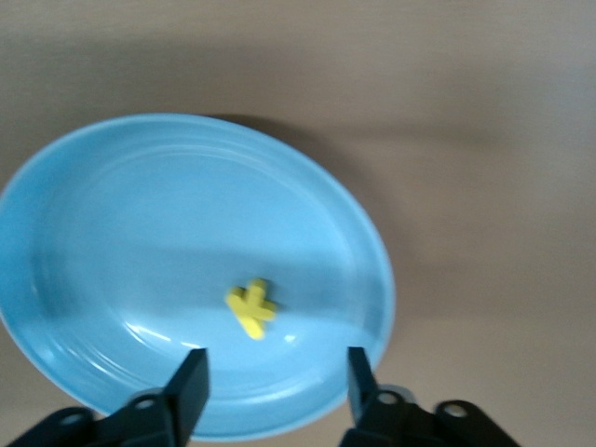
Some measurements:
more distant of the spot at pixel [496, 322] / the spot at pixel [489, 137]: the spot at pixel [496, 322]
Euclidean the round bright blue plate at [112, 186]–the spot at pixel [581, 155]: 22.3 centimeters
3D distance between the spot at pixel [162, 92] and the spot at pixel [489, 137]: 15.0 centimeters
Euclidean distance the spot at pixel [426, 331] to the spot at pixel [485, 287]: 4.3 centimeters
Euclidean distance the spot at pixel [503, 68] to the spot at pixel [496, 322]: 14.2 centimeters
